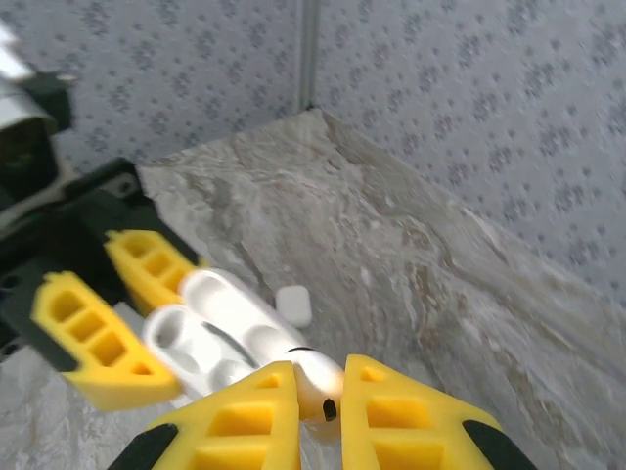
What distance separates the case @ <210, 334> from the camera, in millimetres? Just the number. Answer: 134
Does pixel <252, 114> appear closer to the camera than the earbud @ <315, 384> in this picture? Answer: nope
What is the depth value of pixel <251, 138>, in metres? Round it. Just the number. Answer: 0.78
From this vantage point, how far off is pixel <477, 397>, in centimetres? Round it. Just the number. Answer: 43
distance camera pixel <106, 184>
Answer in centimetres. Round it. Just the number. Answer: 18
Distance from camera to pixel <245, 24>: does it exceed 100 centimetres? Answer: nope
